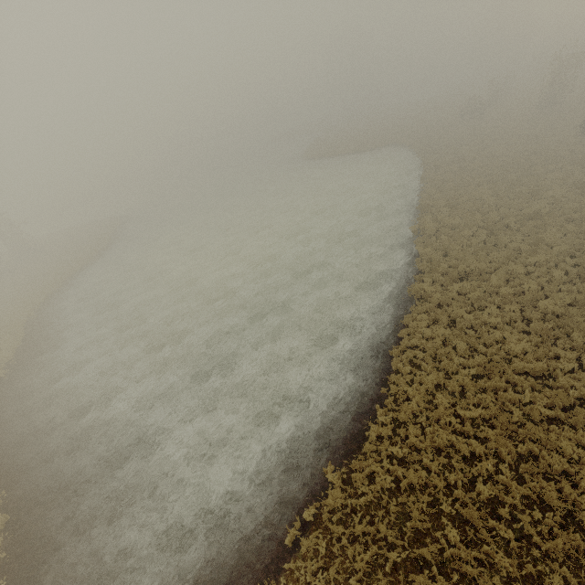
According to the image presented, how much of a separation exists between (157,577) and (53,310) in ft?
89.6

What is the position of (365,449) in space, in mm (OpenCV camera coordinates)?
(2618, 5648, 10539)

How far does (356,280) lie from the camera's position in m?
19.8

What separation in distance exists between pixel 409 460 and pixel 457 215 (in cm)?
1902

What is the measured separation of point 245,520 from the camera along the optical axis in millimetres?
10062

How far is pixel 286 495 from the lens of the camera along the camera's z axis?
1031cm

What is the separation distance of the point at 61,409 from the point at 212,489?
38.4ft

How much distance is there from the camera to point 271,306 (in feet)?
65.2

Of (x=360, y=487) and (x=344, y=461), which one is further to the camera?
(x=344, y=461)

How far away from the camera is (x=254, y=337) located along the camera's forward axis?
17.8m

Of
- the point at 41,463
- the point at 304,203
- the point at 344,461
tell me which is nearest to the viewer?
the point at 344,461

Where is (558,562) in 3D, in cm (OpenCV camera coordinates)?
(678, 687, 744)

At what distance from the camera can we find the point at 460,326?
13711mm

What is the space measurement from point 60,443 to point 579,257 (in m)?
28.7

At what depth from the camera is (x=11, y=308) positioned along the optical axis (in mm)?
30219

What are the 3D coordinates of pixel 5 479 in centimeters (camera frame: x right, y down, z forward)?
(-1359, 887, 1388)

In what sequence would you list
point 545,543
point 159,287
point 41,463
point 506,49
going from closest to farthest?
point 545,543, point 41,463, point 159,287, point 506,49

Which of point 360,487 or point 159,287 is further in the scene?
point 159,287

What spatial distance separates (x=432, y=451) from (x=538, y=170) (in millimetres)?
25718

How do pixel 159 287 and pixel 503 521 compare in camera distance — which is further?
pixel 159 287

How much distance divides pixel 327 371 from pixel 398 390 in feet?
11.1

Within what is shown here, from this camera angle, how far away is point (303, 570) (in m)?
8.32

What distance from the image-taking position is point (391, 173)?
34.9 m
